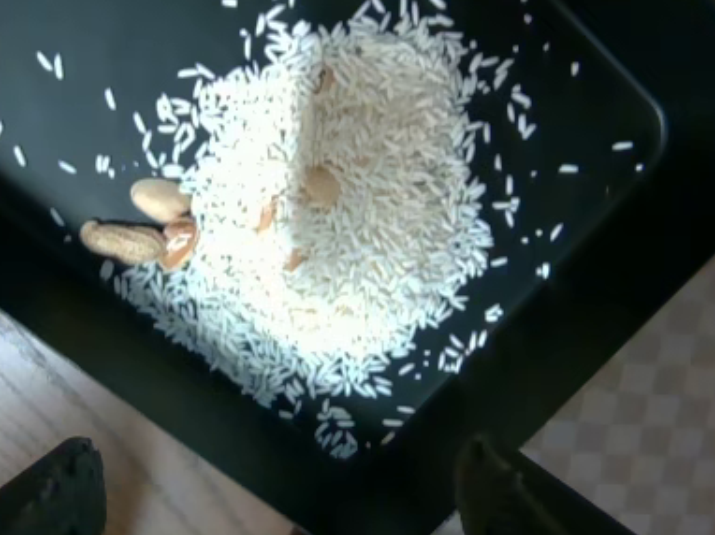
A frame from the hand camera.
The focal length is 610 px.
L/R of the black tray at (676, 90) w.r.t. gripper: right
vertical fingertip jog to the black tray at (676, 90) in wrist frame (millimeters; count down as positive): -34
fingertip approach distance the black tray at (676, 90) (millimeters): 124
